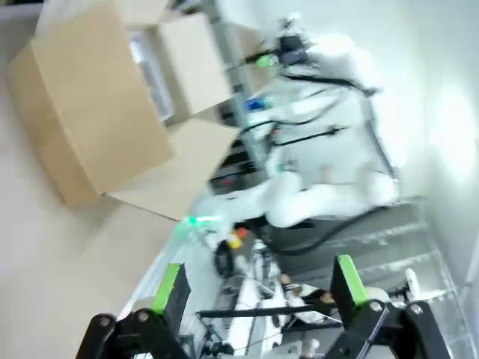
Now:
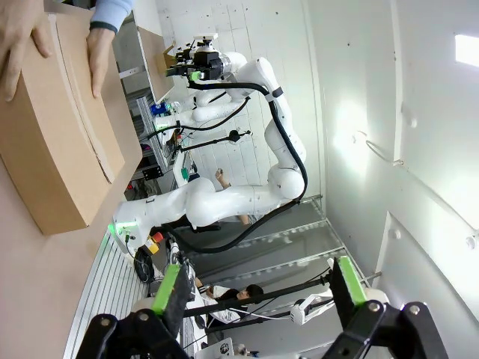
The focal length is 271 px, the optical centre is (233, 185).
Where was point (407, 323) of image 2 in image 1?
on the gripper
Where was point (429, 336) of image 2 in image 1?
on the gripper
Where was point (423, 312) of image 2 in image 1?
on the gripper
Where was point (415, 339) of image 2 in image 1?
on the gripper
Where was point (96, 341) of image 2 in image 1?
on the gripper
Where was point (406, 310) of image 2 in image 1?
on the gripper
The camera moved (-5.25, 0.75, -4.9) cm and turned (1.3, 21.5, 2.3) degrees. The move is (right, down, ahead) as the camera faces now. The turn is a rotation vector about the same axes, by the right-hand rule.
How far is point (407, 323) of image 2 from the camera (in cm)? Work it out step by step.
In image 1: it moves with the camera, so can't triangulate
Depth by eye ≈ 7.8 cm
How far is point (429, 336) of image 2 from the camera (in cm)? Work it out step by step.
In image 1: it moves with the camera, so can't triangulate
Depth by eye ≈ 6.7 cm
